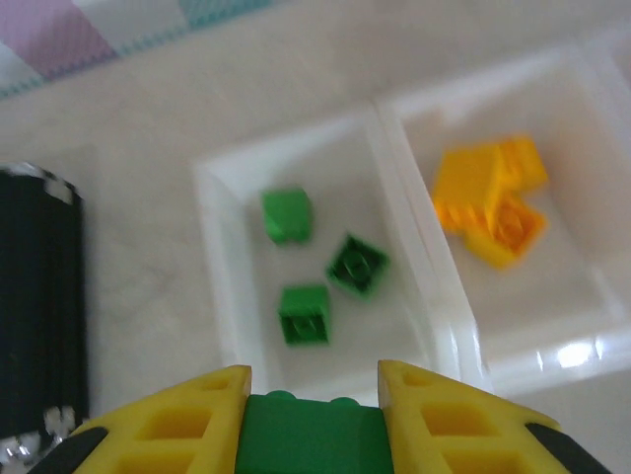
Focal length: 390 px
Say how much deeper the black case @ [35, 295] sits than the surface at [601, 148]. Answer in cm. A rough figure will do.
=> 5
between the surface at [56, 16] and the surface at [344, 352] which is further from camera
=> surface at [56, 16]
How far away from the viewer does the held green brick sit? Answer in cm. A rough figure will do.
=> 7
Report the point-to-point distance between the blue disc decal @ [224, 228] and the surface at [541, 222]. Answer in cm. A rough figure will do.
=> not found
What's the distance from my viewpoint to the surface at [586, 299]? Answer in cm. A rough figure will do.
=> 25
